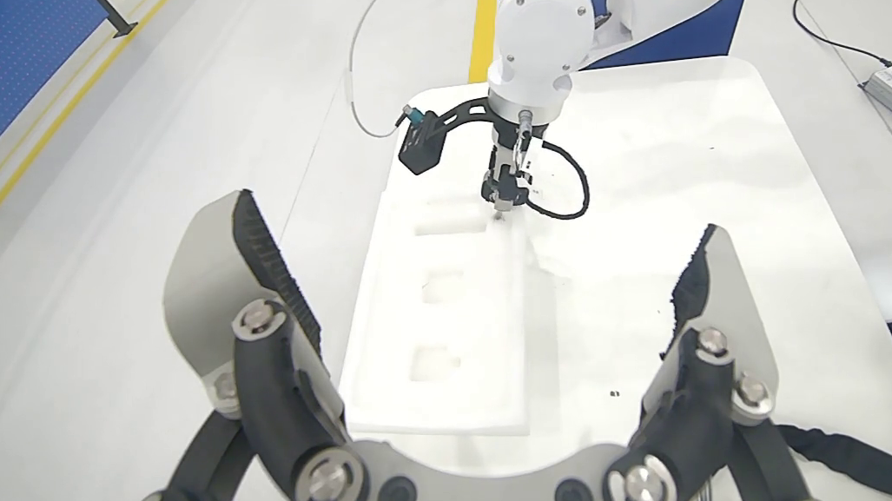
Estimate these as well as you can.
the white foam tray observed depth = 45.7 cm
